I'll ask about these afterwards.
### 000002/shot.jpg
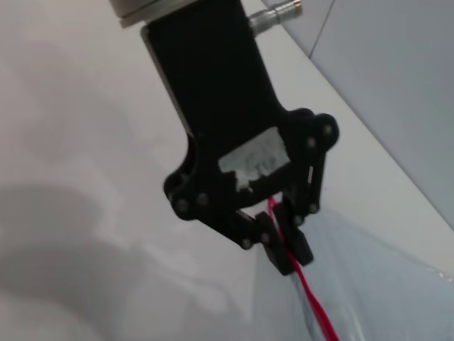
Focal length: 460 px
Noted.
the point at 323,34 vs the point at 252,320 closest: point at 252,320
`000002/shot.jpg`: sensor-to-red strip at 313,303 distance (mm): 366
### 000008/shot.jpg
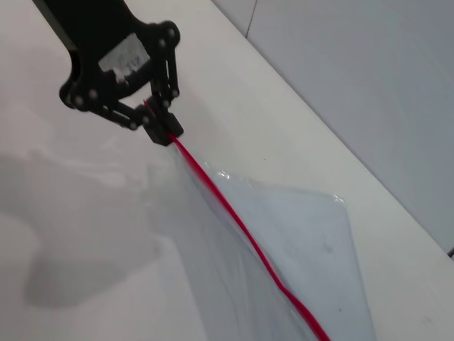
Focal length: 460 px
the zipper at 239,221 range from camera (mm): 404
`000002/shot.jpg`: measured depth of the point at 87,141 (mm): 436
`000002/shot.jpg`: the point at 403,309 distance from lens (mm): 384
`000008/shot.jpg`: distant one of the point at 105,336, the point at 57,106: point at 57,106
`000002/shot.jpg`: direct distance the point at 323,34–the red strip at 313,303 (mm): 385
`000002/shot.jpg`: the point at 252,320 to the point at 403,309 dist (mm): 133
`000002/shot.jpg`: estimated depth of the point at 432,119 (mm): 483
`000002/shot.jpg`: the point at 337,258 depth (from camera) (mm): 406
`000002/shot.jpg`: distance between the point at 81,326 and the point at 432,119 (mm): 389
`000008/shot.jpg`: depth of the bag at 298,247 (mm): 399
